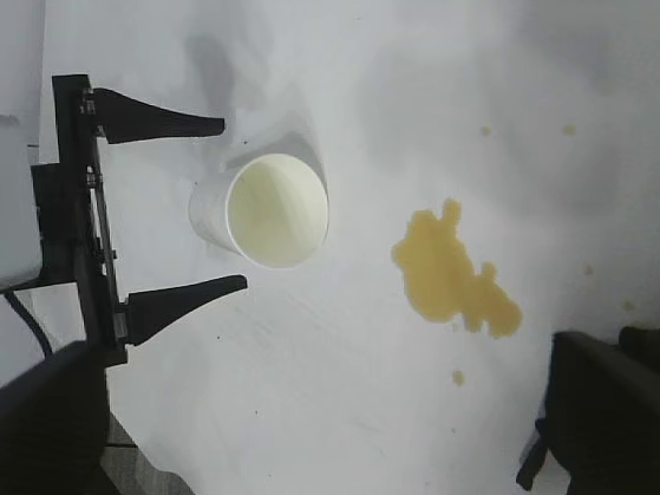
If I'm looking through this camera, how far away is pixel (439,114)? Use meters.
0.314

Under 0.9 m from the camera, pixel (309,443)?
Yes

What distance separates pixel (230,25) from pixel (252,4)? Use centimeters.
2.7

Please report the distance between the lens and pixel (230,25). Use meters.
0.442

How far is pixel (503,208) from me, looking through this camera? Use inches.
11.4

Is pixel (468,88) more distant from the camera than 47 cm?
No

